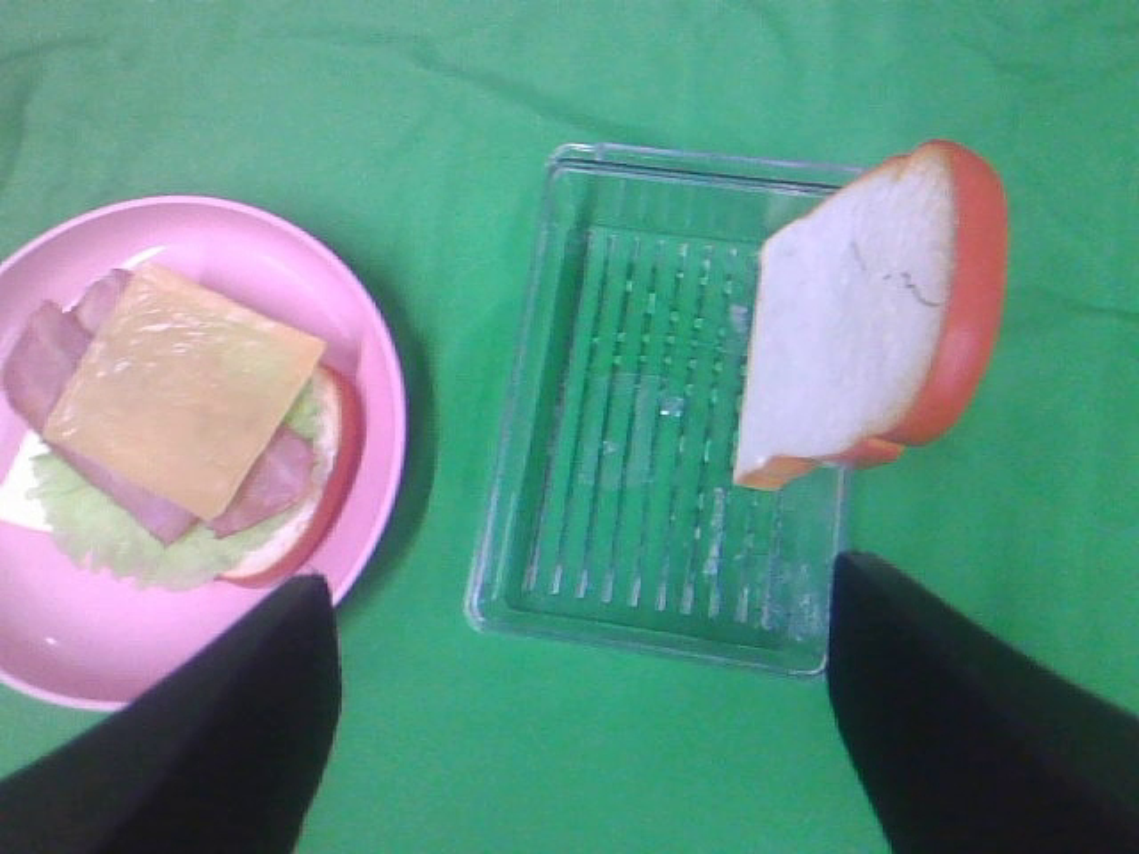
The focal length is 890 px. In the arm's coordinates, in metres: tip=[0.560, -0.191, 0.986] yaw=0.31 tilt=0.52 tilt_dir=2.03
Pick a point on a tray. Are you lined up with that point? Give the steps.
Tray: at (623, 541)
Going straight down, the gripper lands at: (606, 561)
Offset right in the picture ≈ 0.007 m
Offset up in the picture ≈ 0.008 m
Picture right, in the arm's axes = (cos(yaw), sin(yaw)) = (cos(0.31), sin(0.31)) = (0.952, 0.305)
Picture up, in the arm's axes = (-sin(yaw), cos(yaw)) = (-0.305, 0.952)
Move = offset right · picture right + offset up · picture up = 0.007 · (0.952, 0.305) + 0.008 · (-0.305, 0.952) = (0.004, 0.010) m
Goal = tip + move = (0.560, -0.191) + (0.004, 0.010) = (0.564, -0.181) m
Length of the move = √(0.004² + 0.010²) = 0.011 m
Lined up (within 0.02 m)? 0.011 < 0.02, so yes
